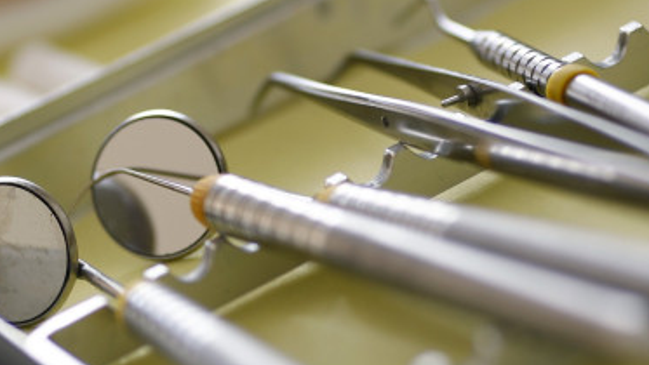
Input: Tell me the width of the round mirror head at [143, 199] in the real world.
Output: 2.5 cm
Input: Out of the round mirror head at [143, 199] and the dental probe at [423, 261], which is closer in?
Output: The dental probe
